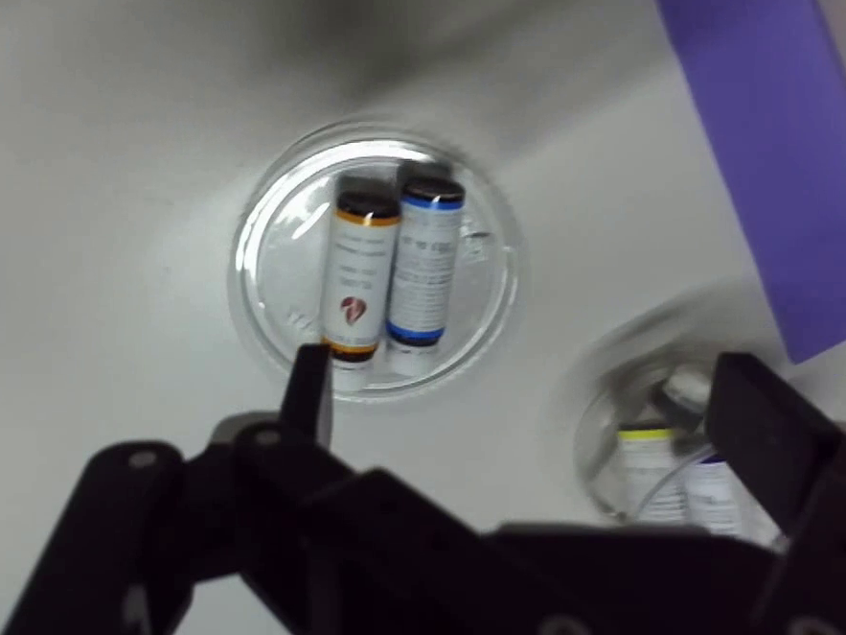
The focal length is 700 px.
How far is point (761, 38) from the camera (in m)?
0.272
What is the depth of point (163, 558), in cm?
9.7
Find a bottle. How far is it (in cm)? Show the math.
Position in the image: (433, 195)
Opposite edges: (416, 375), (433, 163)
Apparent span = √((433 − 416)² + (375 − 163)²) = 213 px
True span ≈ 8.5 cm
Depth = focal length × true span ÷ apparent span = 700 × 8.5 ÷ 213 = 27.9 cm
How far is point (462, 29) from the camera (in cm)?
25.9
